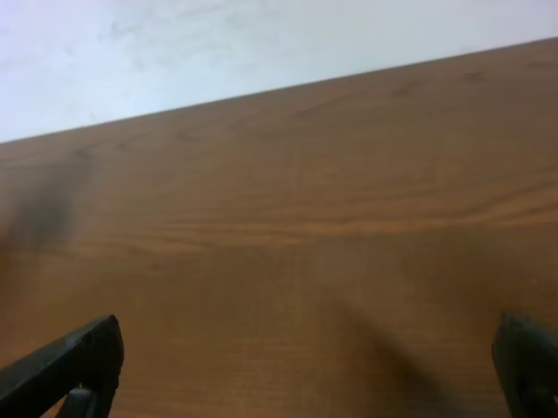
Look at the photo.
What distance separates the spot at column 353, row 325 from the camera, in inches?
It's roughly 10.3 inches from the lens.

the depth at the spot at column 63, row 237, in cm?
The spot at column 63, row 237 sits about 46.4 centimetres away.

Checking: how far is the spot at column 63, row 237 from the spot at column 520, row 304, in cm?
47.3 centimetres or so.

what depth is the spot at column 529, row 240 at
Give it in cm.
Looks like 26.8 centimetres.

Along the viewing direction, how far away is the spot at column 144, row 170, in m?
Looks like 0.535 metres.

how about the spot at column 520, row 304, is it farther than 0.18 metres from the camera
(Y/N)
Y.

